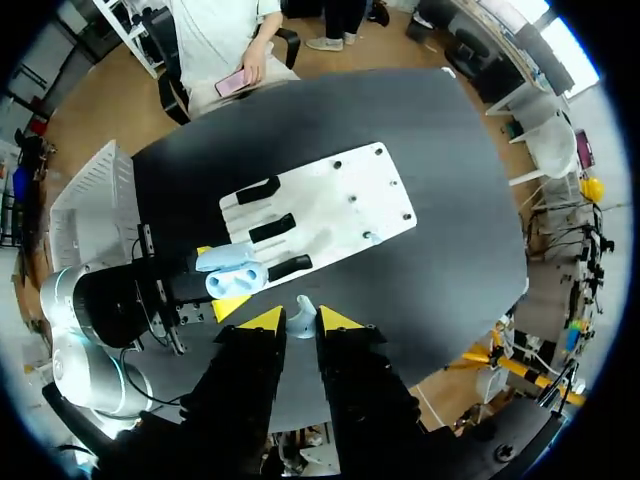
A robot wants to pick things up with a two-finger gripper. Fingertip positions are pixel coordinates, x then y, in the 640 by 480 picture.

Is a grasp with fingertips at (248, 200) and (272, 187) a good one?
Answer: No

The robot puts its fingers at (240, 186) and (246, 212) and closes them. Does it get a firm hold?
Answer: Yes

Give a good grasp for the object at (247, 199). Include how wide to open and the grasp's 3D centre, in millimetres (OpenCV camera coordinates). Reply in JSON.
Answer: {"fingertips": [[255, 181], [264, 206]], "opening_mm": 42, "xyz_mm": [-74, -61, 314]}

